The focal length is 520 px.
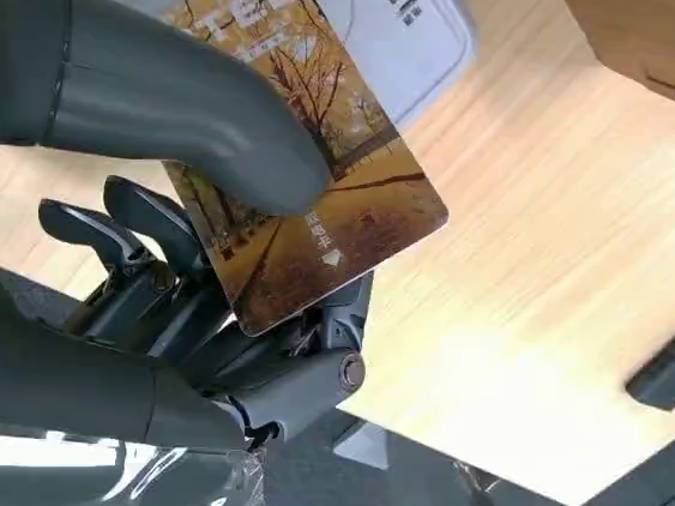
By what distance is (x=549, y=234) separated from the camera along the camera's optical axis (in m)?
0.263

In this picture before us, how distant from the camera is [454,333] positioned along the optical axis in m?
0.283

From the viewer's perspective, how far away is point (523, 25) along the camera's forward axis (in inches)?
7.70

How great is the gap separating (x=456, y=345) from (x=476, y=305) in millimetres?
29

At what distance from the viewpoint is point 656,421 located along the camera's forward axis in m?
0.432

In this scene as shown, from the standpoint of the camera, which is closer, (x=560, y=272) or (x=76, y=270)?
(x=76, y=270)

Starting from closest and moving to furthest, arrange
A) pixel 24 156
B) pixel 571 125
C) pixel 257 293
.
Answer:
pixel 257 293 → pixel 24 156 → pixel 571 125

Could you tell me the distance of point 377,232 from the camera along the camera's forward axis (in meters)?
0.113

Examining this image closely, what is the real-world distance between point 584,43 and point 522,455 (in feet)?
1.001

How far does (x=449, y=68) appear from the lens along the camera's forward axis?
0.171 metres

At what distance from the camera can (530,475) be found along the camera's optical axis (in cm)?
42.1

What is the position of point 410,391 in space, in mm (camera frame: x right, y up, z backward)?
(42, -80, -300)

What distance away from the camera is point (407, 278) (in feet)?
0.813

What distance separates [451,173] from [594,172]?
7.7cm

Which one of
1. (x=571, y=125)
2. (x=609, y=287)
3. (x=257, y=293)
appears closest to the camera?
(x=257, y=293)

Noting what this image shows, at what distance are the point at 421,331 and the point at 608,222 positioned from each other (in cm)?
11.1

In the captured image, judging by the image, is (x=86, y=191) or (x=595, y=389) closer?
(x=86, y=191)

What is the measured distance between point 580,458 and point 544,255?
0.817ft

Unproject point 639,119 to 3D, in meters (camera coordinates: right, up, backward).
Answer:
(0.136, 0.061, -0.239)

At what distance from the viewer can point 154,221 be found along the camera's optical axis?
130 mm

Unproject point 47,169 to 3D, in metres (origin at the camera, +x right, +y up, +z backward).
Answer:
(-0.100, 0.029, -0.174)

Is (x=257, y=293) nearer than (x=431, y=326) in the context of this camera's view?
Yes

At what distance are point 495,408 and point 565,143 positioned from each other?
0.612ft
